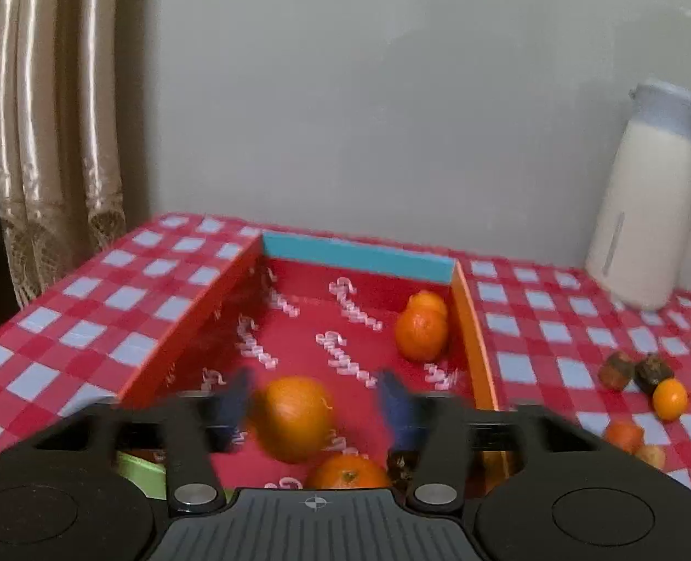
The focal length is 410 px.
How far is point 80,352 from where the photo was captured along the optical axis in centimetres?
25.3

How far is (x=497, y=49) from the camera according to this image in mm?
429

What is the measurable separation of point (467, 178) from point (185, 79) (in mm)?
411

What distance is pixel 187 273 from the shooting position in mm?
380

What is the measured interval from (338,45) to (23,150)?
1.443ft

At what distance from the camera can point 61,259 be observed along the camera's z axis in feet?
1.564

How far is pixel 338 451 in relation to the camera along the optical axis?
0.698 ft

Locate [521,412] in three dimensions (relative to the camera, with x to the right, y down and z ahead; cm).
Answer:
(4.4, 3.2, 9.1)

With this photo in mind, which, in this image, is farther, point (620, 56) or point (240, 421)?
point (620, 56)

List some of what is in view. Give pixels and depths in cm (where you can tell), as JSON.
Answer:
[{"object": "red box", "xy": [196, 331], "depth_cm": 23.0}, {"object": "small orange fruit", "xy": [669, 398]}]

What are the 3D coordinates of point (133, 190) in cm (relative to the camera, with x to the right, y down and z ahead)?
(-33.5, -14.4, 58.2)

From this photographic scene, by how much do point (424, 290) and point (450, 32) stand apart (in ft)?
1.102

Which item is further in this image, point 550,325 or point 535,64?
point 535,64

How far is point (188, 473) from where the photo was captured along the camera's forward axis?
0.211 ft

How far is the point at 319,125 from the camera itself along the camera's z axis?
1.659 feet

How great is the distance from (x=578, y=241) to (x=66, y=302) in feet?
2.042

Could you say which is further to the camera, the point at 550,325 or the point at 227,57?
the point at 227,57

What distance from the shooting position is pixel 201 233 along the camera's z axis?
1.540ft
